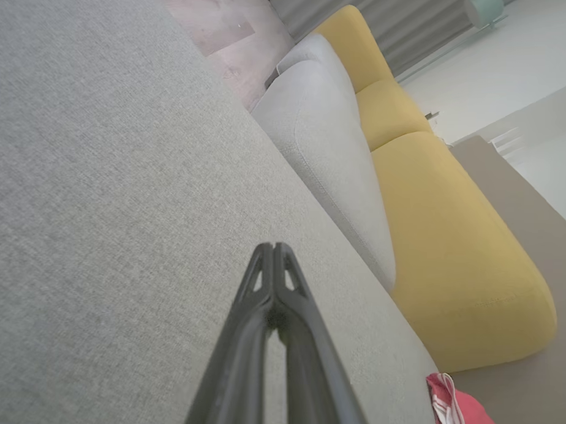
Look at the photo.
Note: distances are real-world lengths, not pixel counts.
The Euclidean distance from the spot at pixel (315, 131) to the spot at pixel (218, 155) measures 52.0 cm.
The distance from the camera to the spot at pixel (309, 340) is 6.4 cm.
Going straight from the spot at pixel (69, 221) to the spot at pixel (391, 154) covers 160.4 cm.
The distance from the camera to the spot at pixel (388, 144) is 168.1 cm.
